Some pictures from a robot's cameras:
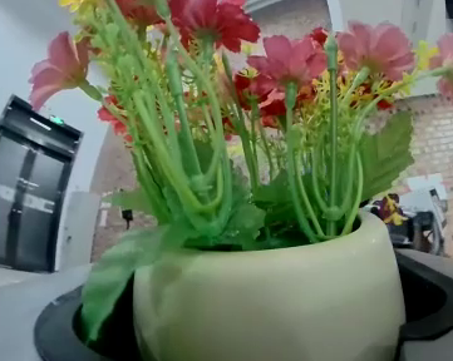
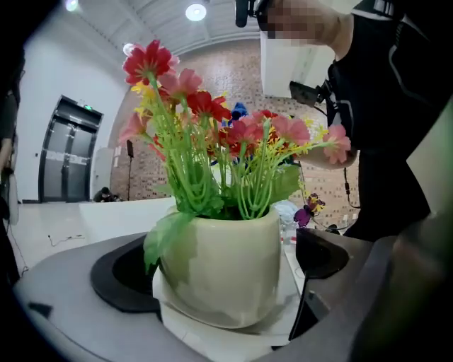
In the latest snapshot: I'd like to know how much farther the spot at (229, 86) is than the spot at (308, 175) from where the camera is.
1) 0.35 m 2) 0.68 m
1
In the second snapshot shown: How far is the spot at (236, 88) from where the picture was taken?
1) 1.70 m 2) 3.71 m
1
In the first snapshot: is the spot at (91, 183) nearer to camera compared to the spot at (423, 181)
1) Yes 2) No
2
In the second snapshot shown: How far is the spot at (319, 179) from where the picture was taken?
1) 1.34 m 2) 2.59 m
1
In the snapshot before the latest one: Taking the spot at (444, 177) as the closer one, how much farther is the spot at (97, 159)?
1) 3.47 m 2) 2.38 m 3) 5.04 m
1
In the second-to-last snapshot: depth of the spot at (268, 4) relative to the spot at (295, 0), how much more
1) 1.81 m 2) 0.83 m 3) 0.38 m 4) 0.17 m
3
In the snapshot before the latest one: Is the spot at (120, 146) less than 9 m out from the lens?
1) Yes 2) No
1
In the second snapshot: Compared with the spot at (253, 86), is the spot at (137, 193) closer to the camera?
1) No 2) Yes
1
